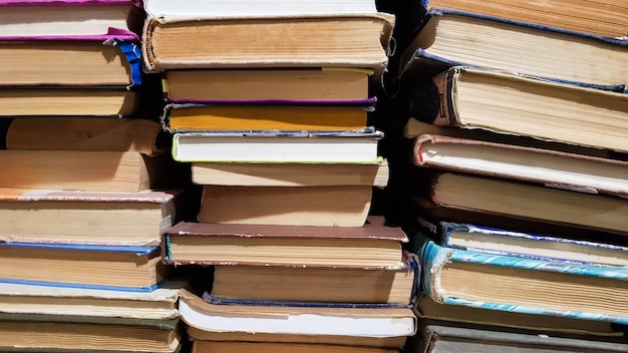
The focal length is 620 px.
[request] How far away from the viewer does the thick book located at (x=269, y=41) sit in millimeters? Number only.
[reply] 369
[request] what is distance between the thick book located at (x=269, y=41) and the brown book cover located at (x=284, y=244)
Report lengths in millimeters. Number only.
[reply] 122
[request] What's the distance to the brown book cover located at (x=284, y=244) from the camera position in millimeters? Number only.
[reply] 380
